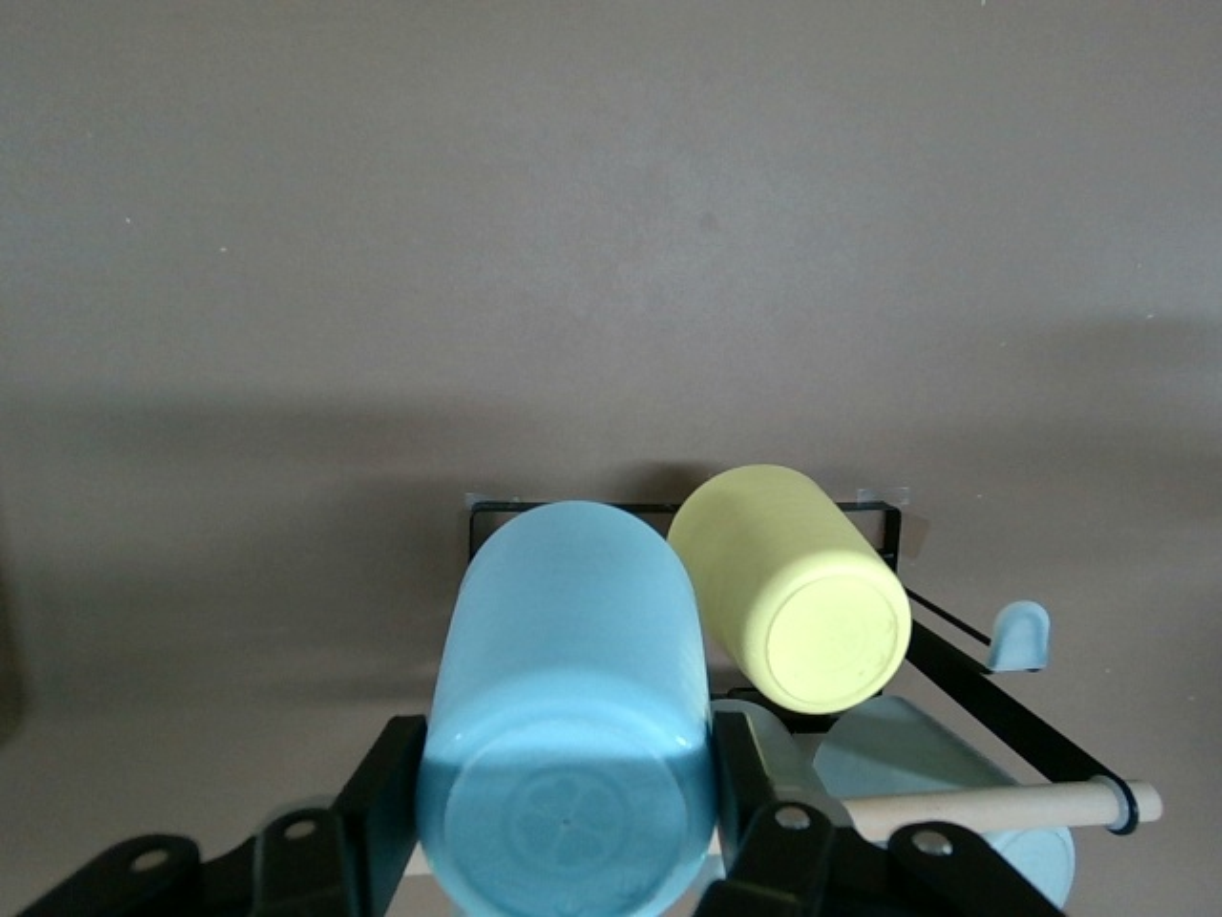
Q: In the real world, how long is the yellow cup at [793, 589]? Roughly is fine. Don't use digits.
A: ten centimetres
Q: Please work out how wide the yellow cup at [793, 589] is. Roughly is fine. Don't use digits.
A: six centimetres
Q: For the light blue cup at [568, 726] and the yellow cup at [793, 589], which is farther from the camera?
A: the yellow cup
